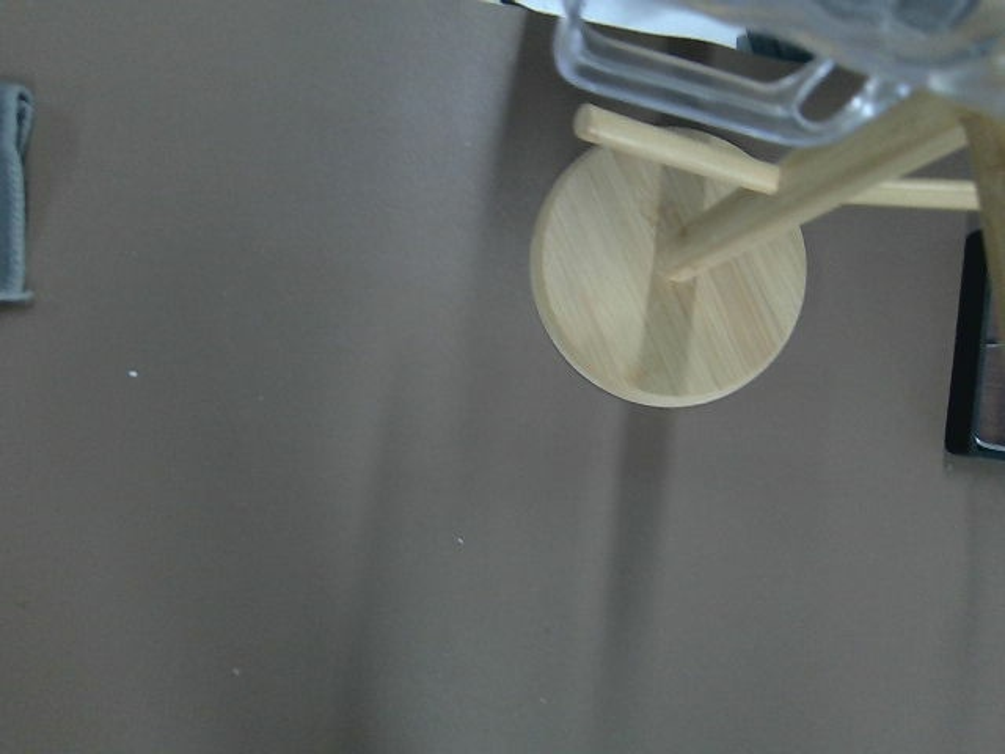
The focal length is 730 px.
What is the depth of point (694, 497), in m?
0.387
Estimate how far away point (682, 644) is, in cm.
38.1
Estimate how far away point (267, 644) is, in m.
0.356
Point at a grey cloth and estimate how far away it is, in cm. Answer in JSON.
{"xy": [16, 98], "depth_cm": 34.4}
